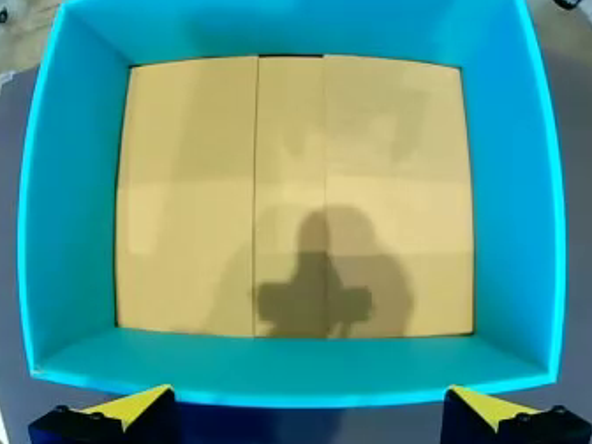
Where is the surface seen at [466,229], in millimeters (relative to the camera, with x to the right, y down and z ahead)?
(165, 6, 337)

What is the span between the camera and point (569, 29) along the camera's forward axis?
1.181 m

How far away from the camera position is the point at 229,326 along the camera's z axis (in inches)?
13.24

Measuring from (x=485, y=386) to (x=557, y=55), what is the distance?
1.357ft

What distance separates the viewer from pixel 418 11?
10.48 inches

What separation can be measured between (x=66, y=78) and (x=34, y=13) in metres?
1.789

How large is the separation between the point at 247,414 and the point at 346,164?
26.3cm

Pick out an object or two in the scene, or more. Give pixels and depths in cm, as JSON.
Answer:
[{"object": "shoebox", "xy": [69, 192], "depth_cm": 27.1}]

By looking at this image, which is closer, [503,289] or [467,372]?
[467,372]

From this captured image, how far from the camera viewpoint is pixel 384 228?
339 millimetres

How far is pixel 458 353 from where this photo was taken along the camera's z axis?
26.7 centimetres

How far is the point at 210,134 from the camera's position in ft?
1.155

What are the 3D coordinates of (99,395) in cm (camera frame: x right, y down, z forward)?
(-22.0, 18.6, 33.8)

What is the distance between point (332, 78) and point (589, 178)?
319mm

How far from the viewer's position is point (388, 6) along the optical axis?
0.871ft

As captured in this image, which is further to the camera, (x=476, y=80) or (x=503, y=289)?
(x=476, y=80)

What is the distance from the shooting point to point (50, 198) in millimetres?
243

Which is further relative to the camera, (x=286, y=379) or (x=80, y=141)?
(x=80, y=141)
